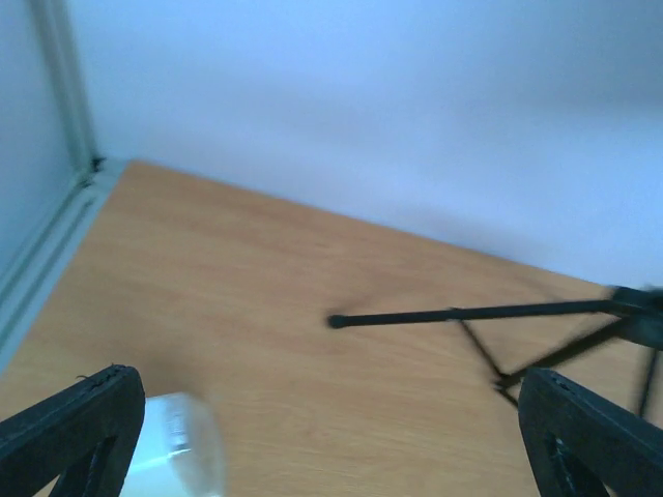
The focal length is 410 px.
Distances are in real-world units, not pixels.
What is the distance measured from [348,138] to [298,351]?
0.914 feet

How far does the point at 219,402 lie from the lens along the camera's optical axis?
0.432 metres

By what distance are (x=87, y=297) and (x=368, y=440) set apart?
356 mm

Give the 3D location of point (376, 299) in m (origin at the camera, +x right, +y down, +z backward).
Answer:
(0.067, 0.076, -0.566)

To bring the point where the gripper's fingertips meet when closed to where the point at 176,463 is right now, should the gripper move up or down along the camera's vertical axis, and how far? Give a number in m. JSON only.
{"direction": "down", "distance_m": 0.092}

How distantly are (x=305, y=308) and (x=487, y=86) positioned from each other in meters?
0.343

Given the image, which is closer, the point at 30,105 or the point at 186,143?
the point at 30,105

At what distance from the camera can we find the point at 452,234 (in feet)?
2.148

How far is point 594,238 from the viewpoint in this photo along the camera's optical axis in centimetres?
63.2

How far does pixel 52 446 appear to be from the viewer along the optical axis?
0.066 meters

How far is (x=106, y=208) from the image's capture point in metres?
0.528

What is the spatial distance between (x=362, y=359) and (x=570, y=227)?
38.6 centimetres

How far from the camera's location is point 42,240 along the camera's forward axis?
1.642 ft

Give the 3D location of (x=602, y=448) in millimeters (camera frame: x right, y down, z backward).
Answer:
(45, 34, -66)

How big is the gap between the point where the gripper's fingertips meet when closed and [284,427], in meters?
0.380

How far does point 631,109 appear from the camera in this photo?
460mm

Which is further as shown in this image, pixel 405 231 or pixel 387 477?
pixel 405 231

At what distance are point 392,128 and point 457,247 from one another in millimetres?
257

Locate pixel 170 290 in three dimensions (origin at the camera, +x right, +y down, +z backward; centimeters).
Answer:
(-19.1, 5.4, -48.9)

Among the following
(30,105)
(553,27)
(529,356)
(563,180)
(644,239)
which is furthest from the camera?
(644,239)

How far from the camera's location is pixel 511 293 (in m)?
0.646

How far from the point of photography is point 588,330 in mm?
399

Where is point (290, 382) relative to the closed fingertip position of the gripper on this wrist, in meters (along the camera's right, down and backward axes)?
(-0.044, 0.124, -0.370)

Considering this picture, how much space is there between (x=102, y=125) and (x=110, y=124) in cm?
1.2

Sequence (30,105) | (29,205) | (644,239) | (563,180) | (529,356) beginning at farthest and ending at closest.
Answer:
(644,239) → (529,356) → (563,180) → (29,205) → (30,105)

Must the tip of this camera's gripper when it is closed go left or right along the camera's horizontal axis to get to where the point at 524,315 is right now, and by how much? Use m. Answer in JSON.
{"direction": "right", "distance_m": 0.192}
